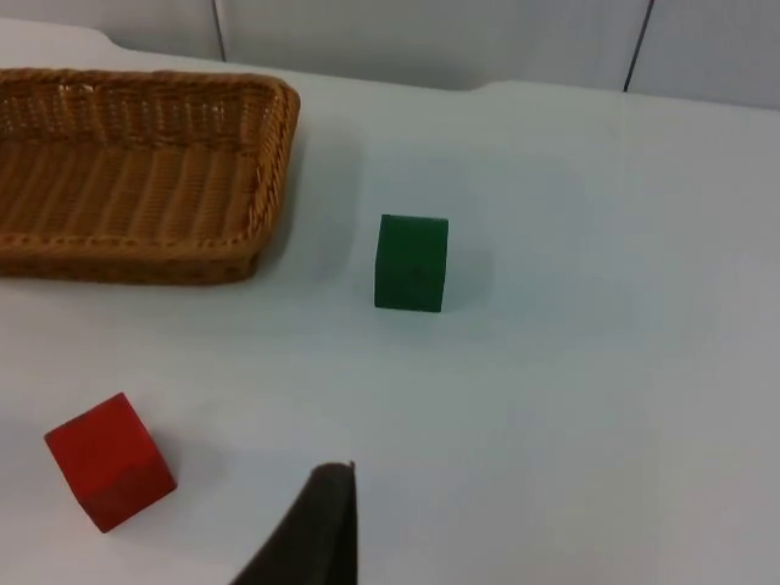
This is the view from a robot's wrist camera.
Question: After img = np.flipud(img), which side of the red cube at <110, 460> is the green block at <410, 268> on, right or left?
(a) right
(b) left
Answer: a

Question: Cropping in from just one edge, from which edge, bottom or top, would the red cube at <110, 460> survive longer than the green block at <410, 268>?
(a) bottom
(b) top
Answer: b

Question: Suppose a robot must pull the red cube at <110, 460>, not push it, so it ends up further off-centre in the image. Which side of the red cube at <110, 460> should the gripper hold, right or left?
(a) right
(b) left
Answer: b

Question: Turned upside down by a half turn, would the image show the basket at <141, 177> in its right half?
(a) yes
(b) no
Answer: a

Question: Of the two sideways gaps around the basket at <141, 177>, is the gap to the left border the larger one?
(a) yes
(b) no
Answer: b

